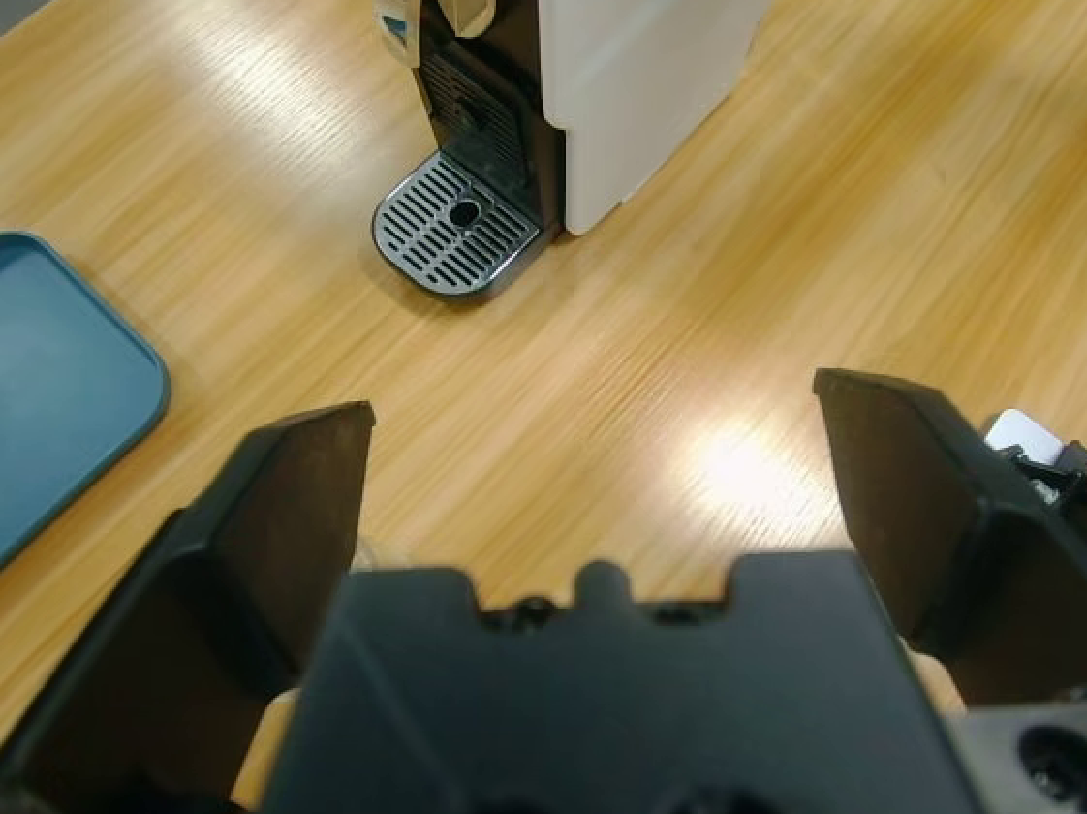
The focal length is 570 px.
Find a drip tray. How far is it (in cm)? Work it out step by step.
Pixel: (446, 229)
Opposite edges: (394, 190), (502, 274)
Span in the image = √((502 − 394)² + (274 − 190)²) = 137 px
True span ≈ 8.4 cm
Distance = focal length × true span ÷ span in the image = 570 × 8.4 ÷ 137 = 34.9 cm
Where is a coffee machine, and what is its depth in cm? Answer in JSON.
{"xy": [566, 61], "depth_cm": 23.4}
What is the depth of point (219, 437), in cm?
32.8
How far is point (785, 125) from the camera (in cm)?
40.5
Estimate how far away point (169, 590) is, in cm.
7.0
